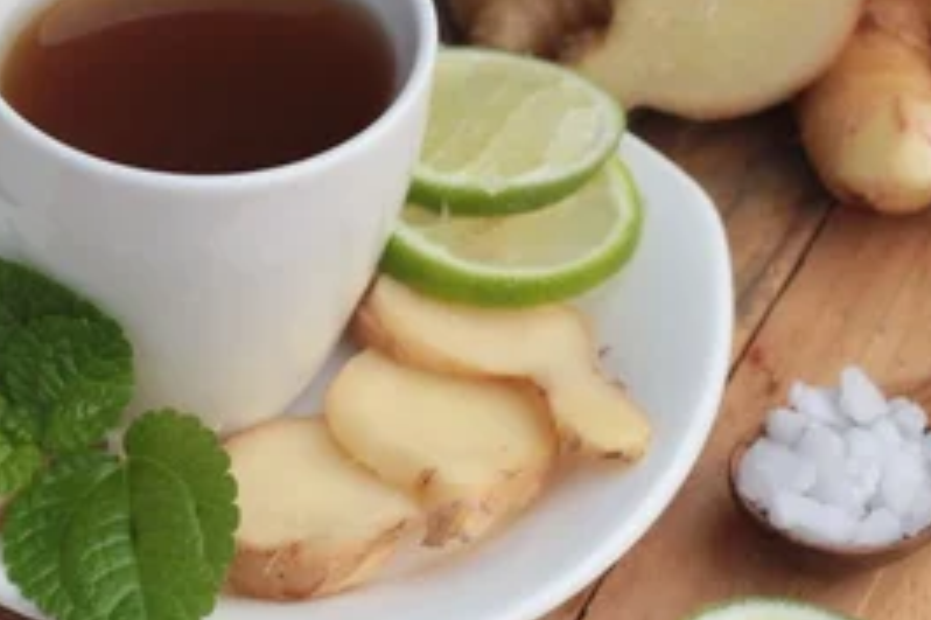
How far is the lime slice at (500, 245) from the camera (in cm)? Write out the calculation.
Edges: (379, 270), (643, 205)
Real size ≈ 4.4 cm
Size in pixels = sqrt((643 - 379)^2 + (270 - 205)^2) = 272 px
Focal length ≈ 3600 px
Distance from the camera = focal length * real size / size in pixels = 3600 * 4.4 / 272 = 58.2 cm
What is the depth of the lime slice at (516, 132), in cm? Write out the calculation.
Edges: (424, 132), (624, 132)
Real size ≈ 3.3 cm
Size in pixels = 624 - 424 = 200 px
Distance from the camera = focal length * real size / size in pixels = 3600 * 3.3 / 200 = 59.4 cm
